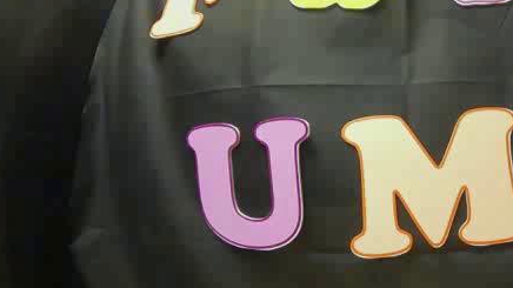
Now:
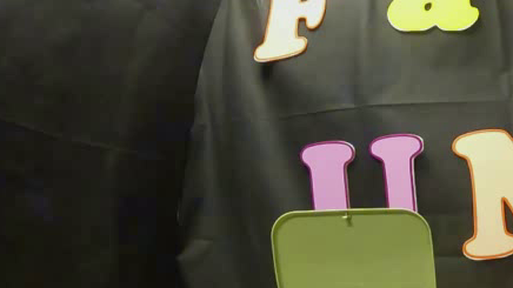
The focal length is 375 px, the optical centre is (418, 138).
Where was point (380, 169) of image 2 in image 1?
[264, 155]
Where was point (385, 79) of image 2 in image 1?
[277, 58]
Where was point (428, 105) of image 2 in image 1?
[320, 87]
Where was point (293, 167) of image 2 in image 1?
[180, 151]
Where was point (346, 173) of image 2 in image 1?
[230, 159]
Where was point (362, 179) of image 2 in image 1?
[246, 165]
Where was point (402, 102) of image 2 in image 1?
[292, 83]
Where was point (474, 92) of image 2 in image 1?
[371, 74]
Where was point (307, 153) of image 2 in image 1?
[193, 136]
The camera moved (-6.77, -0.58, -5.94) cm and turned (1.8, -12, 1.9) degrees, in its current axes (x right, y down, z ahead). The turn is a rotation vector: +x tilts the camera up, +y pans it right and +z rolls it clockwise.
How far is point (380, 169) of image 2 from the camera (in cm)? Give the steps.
Same point in image 1: (264, 155)
Lens distortion: too large to triangulate
Depth ≈ 80.0 cm
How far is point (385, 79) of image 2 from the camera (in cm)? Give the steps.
Same point in image 1: (277, 58)
Lens distortion: too large to triangulate
Depth ≈ 84.1 cm
